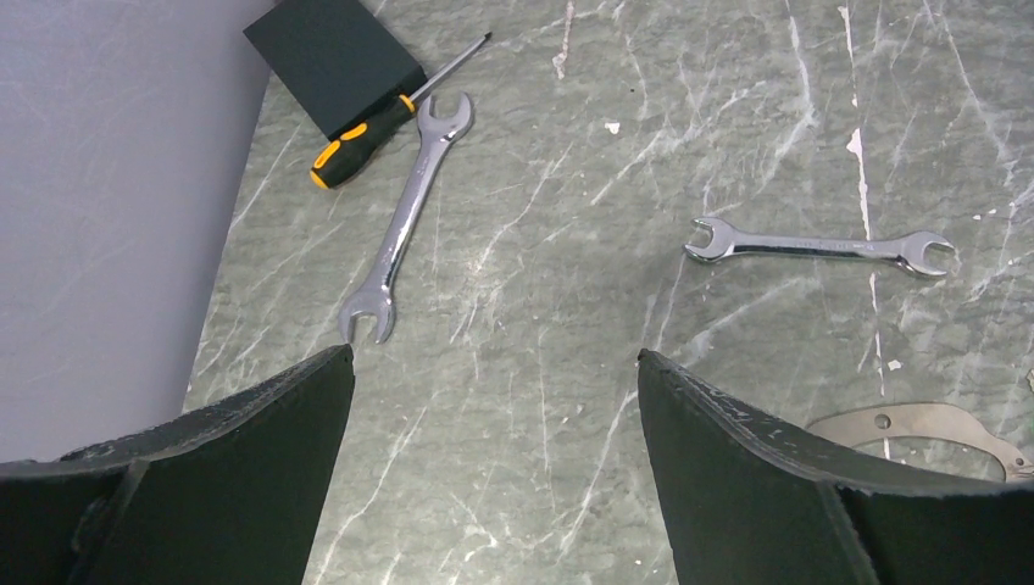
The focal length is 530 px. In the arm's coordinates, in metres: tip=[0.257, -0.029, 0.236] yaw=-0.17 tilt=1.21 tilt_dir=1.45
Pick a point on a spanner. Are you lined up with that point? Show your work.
Spanner: pixel (371, 301)
Where the gripper would land if lowered vertically: (549, 425)
Offset right in the picture ≈ -0.135 m
Offset up in the picture ≈ 0.091 m
Picture right, in the arm's axes = (cos(yaw), sin(yaw)) = (cos(-0.17), sin(-0.17)) = (0.986, -0.169)
Picture up, in the arm's axes = (-sin(yaw), cos(yaw)) = (0.169, 0.986)
Move = offset right × picture right + offset up × picture up = -0.135 × (0.986, -0.169) + 0.091 × (0.169, 0.986) = (-0.118, 0.113) m
Target = tip + move = (0.257, -0.029) + (-0.118, 0.113) = (0.139, 0.084) m
Distance to move = √((-0.118)² + 0.113²) = 0.163 m
Lined up (within 0.02 m)? 0.163 ≥ 0.02, so no
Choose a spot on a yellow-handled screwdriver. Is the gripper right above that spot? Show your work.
Yellow-handled screwdriver: pixel (346, 155)
Where the gripper would land if lowered vertically: (549, 425)
Offset right in the picture ≈ -0.161 m
Offset up in the picture ≈ 0.210 m
Picture right, in the arm's axes = (cos(yaw), sin(yaw)) = (cos(-0.17), sin(-0.17)) = (0.986, -0.169)
Picture up, in the arm's axes = (-sin(yaw), cos(yaw)) = (0.169, 0.986)
Move = offset right × picture right + offset up × picture up = -0.161 × (0.986, -0.169) + 0.210 × (0.169, 0.986) = (-0.123, 0.234) m
Target = tip + move = (0.257, -0.029) + (-0.123, 0.234) = (0.134, 0.205) m
Distance to move = √((-0.123)² + 0.234²) = 0.264 m
Lined up (within 0.02 m)? 0.264 ≥ 0.02, so no
